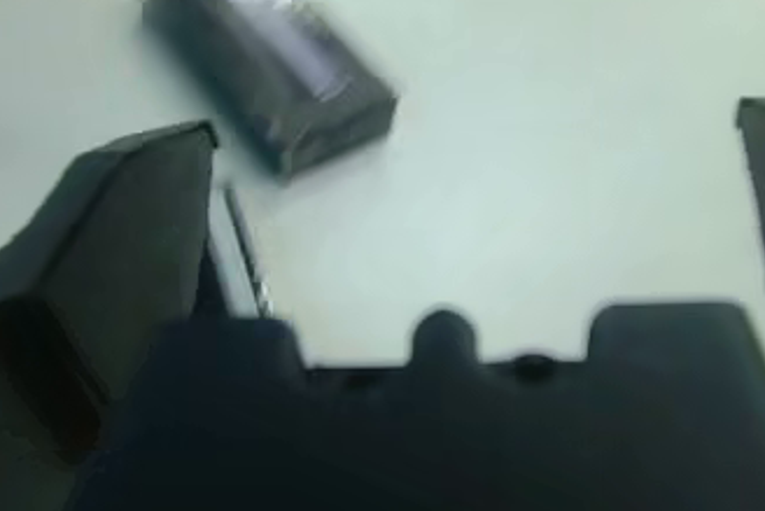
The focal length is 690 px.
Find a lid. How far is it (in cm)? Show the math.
Location: (269, 57)
Opposite edges: (209, 97), (316, 11)
Apparent size = sqrt((316 - 209)**2 + (97 - 11)**2) = 137 px
Physical size ~ 5.9 cm
Depth = focal length * physical size / apparent size = 690 * 5.9 / 137 = 29.7 cm
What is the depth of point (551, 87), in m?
0.351
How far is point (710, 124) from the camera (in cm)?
36.1
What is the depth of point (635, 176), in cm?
32.4
